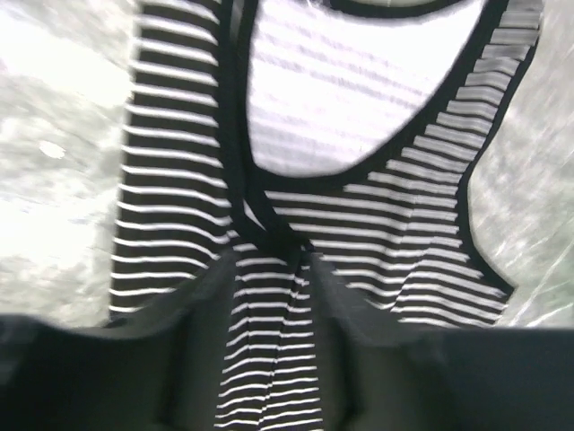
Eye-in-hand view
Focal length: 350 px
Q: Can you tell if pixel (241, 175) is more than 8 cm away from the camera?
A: yes
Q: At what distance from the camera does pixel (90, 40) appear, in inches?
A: around 6.3 in
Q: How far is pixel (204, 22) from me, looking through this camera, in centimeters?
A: around 17.2 cm
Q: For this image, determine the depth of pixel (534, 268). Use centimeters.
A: around 31.2 cm
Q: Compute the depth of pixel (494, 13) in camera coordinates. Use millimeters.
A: around 226 mm
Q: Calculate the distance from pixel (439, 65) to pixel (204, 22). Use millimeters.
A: around 149 mm
